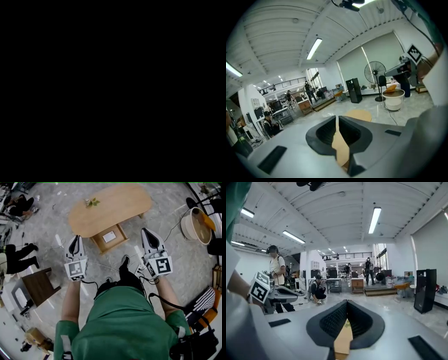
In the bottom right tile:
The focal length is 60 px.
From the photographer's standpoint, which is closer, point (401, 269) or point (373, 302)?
point (373, 302)

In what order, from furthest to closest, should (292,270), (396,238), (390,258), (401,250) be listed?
(292,270) → (390,258) → (396,238) → (401,250)

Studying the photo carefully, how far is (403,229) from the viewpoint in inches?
63.58

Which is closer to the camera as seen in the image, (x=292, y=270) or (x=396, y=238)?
(x=396, y=238)

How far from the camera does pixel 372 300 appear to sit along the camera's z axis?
2.092 meters

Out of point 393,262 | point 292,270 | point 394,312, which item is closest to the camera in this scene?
point 394,312

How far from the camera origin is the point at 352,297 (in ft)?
8.894

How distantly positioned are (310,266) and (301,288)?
1.491 meters

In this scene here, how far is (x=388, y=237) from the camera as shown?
2601 mm

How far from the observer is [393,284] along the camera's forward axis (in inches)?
98.61

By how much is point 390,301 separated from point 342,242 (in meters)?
3.683

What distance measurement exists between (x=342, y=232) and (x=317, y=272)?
283.2cm

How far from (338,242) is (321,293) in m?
2.885

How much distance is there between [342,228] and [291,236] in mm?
2126

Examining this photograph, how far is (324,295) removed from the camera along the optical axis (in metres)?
2.424

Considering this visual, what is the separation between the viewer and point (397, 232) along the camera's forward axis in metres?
1.961

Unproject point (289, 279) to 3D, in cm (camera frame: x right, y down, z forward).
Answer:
(-353.8, 63.7, 431.0)

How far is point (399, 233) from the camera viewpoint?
6.467 feet

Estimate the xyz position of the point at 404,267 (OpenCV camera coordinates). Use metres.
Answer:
(3.182, -0.158, 2.050)

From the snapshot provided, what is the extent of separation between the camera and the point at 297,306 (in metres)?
1.964

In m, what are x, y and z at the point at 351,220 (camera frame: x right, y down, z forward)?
(0.480, -1.831, 1.906)

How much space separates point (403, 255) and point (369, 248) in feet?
12.990

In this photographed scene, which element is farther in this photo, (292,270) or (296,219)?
(292,270)
